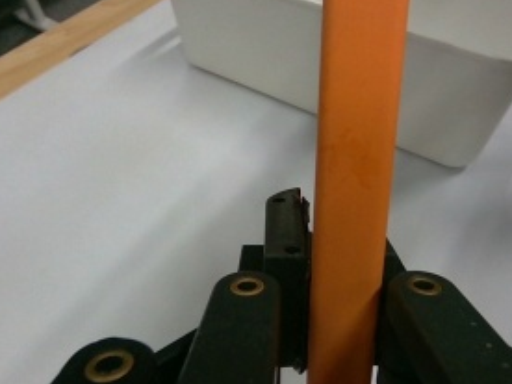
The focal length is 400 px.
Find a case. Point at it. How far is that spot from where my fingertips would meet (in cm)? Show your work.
Where the fingertips would meet: pixel (309, 236), depth ~ 11.4 cm
Case: pixel (355, 173), depth ~ 7.4 cm
Ahead = object depth - fingertip depth = 7.4 - 11.4 = -4.0 cm
Right of the fingertips ~ 0.5 cm
Down from the fingertips ~ -1.4 cm
Straight-line distance = sqrt(ahead**2 + right**2 + down**2) = sqrt((-4.0)**2 + 0.5**2 + (-1.4)**2) = 4.3 cm
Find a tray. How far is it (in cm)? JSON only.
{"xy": [438, 78], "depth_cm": 24.2}
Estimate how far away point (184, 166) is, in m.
0.300
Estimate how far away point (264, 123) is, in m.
0.325
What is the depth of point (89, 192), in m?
0.286
